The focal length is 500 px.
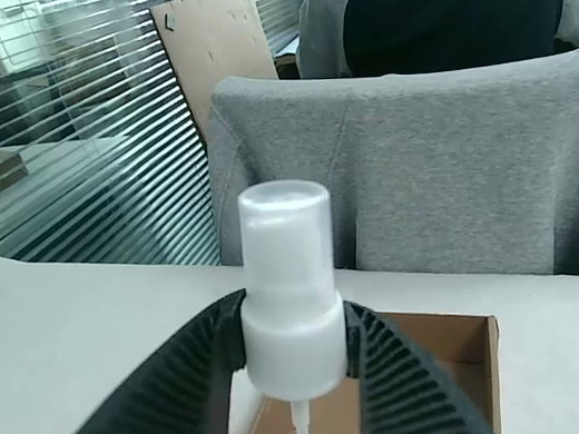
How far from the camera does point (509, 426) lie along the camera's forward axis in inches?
13.26

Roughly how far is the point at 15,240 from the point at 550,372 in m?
0.870

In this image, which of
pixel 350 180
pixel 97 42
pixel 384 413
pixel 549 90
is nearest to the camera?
pixel 384 413

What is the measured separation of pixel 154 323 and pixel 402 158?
1.001ft

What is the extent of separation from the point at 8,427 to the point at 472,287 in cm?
43.7

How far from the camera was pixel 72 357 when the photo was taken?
0.506 meters

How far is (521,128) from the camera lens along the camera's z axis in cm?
43.6

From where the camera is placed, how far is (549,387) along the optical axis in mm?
357

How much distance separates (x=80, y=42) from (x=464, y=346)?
99.2 cm

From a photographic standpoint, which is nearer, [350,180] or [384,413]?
[384,413]

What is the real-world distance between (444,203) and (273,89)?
0.204 m

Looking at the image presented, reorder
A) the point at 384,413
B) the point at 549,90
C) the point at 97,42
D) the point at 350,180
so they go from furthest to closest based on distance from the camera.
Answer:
1. the point at 97,42
2. the point at 350,180
3. the point at 549,90
4. the point at 384,413

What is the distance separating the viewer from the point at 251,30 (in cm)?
133.2

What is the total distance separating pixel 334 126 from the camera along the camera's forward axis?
1.610 feet

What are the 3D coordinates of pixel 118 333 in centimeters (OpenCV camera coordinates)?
(-17.7, 12.1, 52.7)

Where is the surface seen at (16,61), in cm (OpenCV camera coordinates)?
(-49.3, -28.0, 94.3)

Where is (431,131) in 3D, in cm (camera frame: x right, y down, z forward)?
(12.9, -7.7, 45.4)

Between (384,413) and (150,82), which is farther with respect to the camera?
(150,82)

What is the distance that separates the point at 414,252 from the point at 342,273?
80 mm

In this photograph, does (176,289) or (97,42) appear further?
(97,42)

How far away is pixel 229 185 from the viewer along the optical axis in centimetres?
58.4

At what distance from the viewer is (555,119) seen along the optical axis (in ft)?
1.403

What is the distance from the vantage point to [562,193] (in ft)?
1.547
